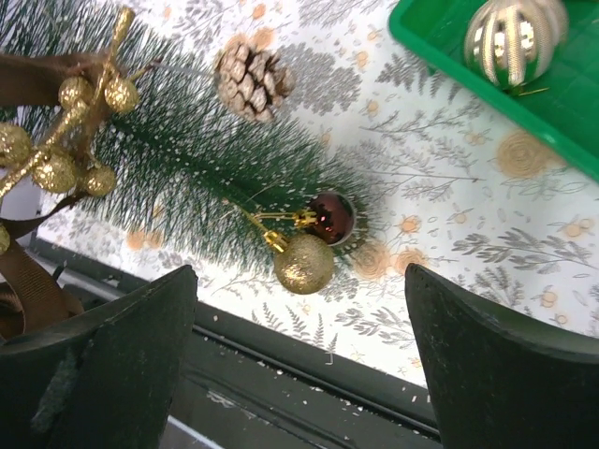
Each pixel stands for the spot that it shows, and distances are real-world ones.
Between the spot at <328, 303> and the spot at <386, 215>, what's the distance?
0.115 metres
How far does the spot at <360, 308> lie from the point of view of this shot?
0.387 metres
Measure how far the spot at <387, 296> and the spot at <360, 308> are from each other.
0.032 metres
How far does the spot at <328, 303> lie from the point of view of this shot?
0.403 metres
